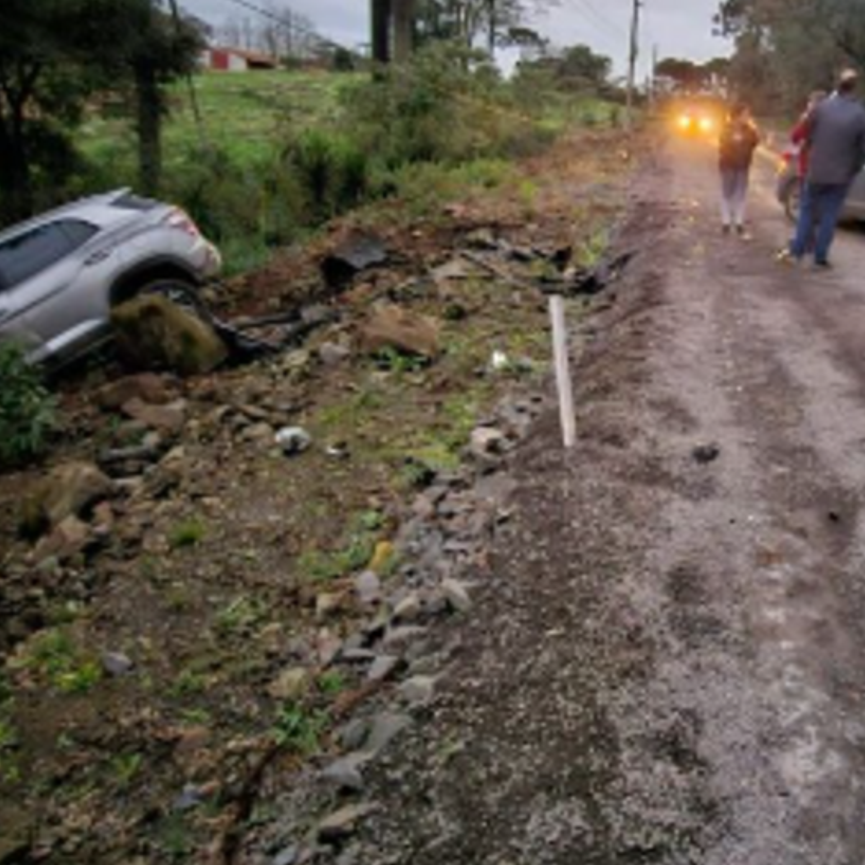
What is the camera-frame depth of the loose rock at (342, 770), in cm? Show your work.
Opposite edges: (319, 776), (372, 756)
Actual size parallel to the image plane ≈ 19.5 cm
Apparent size = sqrt((372 - 319)^2 + (776 - 756)^2) = 57 px
Focal length ≈ 800 px
Distance = focal length * actual size / apparent size = 800 * 19.5 / 57 = 273.7 cm
